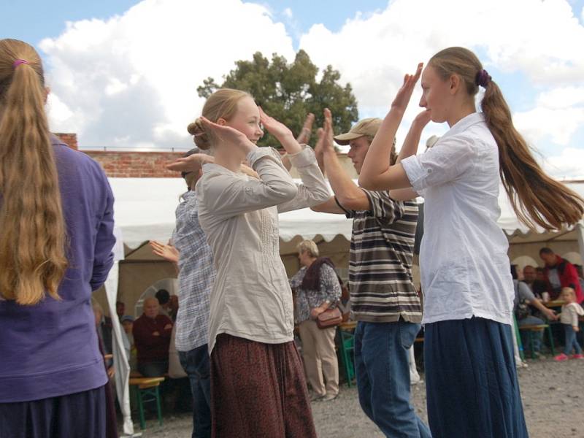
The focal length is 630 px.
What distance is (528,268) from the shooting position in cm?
1134

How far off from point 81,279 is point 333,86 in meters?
29.8

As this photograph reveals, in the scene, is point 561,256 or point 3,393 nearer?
point 3,393

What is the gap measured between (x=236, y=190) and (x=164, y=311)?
6.97 m

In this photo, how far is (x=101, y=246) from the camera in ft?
6.24

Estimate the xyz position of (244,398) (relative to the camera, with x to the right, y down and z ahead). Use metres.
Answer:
(-0.17, 0.64, 2.25)

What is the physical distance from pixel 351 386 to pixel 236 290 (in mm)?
6527

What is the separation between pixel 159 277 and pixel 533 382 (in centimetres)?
549

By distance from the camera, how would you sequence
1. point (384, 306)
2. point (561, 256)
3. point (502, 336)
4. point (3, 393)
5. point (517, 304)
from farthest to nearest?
point (561, 256)
point (517, 304)
point (384, 306)
point (502, 336)
point (3, 393)

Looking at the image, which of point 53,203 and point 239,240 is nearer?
point 53,203

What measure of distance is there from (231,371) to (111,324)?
202 inches

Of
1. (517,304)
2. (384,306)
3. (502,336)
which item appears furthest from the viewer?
(517,304)

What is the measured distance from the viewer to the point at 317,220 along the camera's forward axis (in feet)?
24.9

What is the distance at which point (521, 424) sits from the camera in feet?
6.81

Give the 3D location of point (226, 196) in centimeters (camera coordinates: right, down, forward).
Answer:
(-25, -9, 237)

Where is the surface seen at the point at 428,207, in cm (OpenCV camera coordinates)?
(48, -4, 222)

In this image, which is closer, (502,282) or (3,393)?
(3,393)

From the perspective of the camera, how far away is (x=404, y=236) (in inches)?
130

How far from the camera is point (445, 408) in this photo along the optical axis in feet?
6.79

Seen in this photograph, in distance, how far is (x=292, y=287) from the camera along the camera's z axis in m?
8.16

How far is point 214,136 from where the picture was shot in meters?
2.62

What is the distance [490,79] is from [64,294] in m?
1.63

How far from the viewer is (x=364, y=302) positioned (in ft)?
10.4
